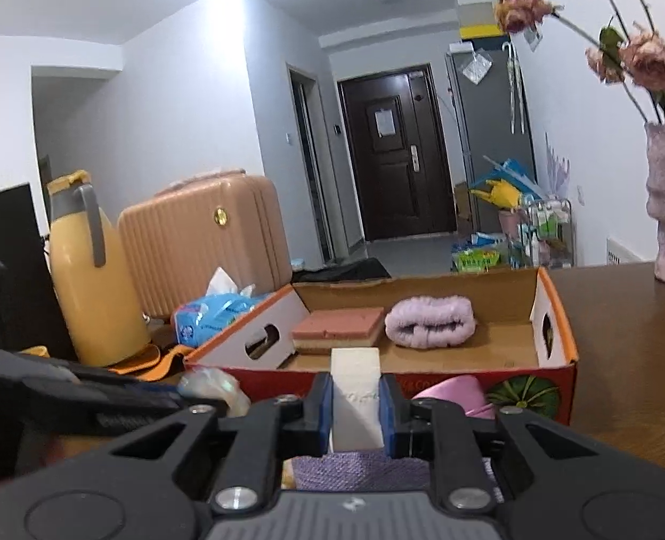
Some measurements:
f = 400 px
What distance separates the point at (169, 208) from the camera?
Close to 65cm.

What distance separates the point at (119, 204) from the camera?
Close to 337cm.

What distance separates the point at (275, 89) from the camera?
Close to 313cm.

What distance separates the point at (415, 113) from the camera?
Close to 444cm.

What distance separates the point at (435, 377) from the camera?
Close to 25cm.

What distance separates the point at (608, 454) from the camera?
Close to 6cm.

